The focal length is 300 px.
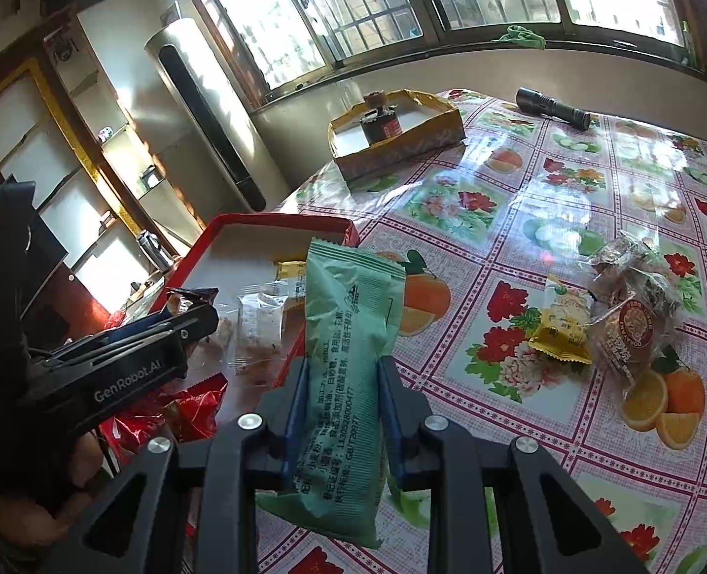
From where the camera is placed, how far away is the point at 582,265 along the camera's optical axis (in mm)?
210

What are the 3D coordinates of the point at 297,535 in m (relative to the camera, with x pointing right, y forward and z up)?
(-0.035, 0.150, -0.166)

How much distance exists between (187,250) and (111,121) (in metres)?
1.088

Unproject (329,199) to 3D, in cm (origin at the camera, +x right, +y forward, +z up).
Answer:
(-3.0, 37.5, 11.2)

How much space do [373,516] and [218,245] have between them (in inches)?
13.37

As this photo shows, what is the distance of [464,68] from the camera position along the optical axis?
3.074ft

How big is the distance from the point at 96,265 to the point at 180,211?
0.701 metres

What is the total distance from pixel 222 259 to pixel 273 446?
0.976 ft

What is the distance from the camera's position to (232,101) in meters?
1.542

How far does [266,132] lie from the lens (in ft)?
6.197

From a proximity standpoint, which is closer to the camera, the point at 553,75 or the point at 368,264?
the point at 368,264

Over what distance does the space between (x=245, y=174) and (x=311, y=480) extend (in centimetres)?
198.6

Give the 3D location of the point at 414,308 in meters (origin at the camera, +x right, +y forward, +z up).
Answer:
(0.049, 0.240, -0.017)

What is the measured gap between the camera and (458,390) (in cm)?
19.1

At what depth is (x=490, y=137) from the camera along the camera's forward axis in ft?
1.196

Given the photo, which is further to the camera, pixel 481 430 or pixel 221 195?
pixel 221 195

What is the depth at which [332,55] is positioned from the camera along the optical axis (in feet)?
4.355

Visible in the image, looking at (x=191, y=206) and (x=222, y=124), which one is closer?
(x=222, y=124)

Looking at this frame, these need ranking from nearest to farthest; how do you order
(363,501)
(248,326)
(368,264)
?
1. (363,501)
2. (368,264)
3. (248,326)

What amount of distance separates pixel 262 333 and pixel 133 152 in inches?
78.77

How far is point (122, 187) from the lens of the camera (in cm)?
142.3

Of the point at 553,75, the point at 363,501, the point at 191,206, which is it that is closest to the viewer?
the point at 363,501

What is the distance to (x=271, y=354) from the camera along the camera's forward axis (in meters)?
0.212
